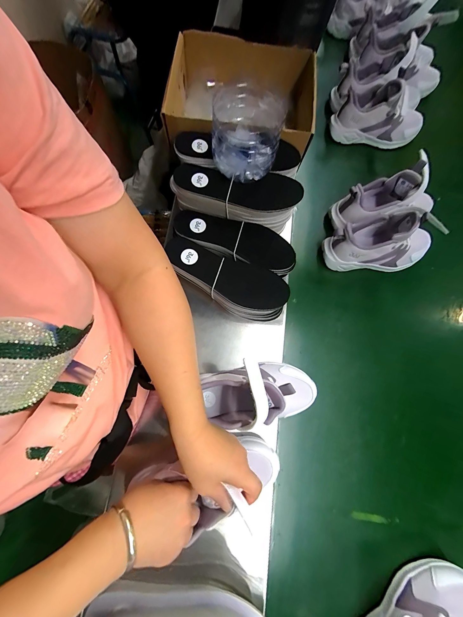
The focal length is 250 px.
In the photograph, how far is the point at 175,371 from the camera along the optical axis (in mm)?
253

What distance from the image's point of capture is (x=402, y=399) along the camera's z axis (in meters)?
0.439

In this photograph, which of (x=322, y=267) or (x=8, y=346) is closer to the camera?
(x=8, y=346)

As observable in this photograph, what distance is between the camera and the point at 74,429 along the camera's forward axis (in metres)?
0.228

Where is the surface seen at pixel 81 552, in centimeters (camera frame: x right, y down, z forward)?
(-12.7, 20.5, 21.2)

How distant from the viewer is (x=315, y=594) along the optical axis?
1.188 ft

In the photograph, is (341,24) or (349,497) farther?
(341,24)

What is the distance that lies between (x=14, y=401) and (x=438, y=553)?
1.935 feet

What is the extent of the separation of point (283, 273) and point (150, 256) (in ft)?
0.793

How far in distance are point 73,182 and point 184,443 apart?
0.812 ft

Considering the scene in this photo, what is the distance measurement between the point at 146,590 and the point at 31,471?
258 millimetres

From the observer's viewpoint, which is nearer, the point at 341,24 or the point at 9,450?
the point at 9,450

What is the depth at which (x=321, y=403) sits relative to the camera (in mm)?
440

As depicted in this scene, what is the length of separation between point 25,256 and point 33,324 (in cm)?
4.0

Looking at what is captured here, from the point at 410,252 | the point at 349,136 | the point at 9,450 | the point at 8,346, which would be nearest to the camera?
the point at 8,346

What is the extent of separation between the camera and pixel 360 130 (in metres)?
0.549

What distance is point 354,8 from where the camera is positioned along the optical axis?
0.600 meters

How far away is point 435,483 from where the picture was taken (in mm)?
404

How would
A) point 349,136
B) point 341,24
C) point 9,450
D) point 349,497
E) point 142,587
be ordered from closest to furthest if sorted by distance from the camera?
point 9,450, point 142,587, point 349,497, point 349,136, point 341,24

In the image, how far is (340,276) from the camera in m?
0.500

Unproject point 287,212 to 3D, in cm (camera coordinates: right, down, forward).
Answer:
(9.4, -16.1, 42.5)

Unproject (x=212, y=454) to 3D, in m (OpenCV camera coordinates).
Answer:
(-0.020, 0.152, 0.263)

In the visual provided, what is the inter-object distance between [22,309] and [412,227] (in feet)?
1.632
